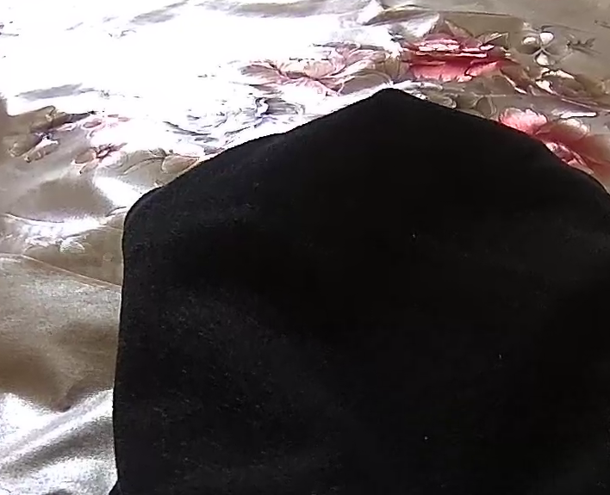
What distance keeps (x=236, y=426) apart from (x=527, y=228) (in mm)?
126

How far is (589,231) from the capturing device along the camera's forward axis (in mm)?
221

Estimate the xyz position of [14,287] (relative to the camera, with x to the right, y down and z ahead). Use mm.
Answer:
(-147, 17, 302)

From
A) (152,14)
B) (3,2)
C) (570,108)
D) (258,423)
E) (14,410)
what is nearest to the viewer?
(258,423)

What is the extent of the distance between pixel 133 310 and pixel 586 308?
13.6cm

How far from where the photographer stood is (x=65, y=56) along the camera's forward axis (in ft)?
1.880

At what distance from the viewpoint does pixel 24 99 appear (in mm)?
483

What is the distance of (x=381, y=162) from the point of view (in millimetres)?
212

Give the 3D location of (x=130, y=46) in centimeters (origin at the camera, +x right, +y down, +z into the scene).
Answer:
(-16.1, -19.7, 58.0)

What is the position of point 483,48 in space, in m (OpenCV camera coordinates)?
(0.150, -0.171, 0.511)

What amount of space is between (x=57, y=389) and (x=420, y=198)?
171 millimetres

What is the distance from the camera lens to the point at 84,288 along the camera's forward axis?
0.299 metres

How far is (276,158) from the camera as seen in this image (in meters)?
0.208

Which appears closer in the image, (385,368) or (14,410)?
(385,368)

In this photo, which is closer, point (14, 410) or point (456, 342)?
point (456, 342)

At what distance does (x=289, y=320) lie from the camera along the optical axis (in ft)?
0.569

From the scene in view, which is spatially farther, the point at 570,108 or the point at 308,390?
the point at 570,108

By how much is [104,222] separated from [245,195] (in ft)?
0.526

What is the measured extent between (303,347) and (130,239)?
0.071 m

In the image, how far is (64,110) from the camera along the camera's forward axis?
459mm

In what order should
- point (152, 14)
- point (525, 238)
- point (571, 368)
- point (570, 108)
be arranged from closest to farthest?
point (571, 368), point (525, 238), point (570, 108), point (152, 14)

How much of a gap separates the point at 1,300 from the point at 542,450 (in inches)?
10.19

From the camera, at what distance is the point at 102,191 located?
356mm
